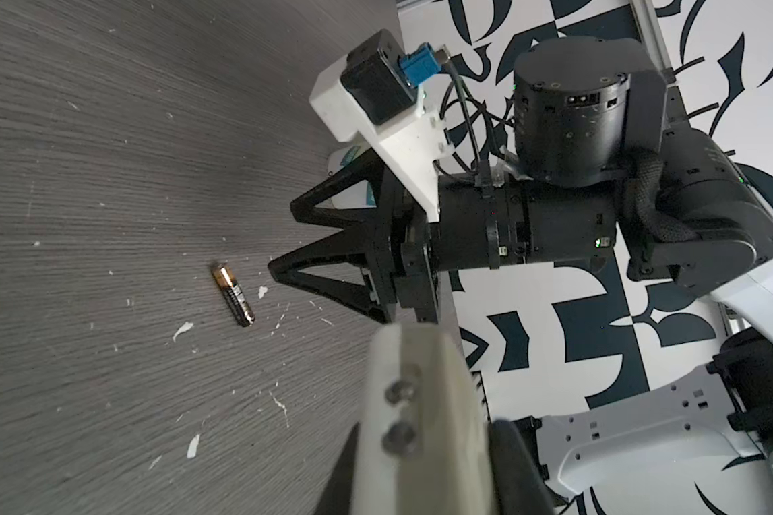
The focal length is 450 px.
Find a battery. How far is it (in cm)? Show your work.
Position in the image: (226, 280)
Edge pixels: (217, 264), (249, 325)
Apparent span = sqrt((249 - 217)^2 + (325 - 264)^2) = 69 px
Physical span ≈ 4.5 cm
Distance from the camera = focal length * physical span / apparent span = 450 * 4.5 / 69 = 29.3 cm
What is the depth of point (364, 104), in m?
0.210
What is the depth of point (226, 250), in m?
0.314
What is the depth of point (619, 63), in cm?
21.3
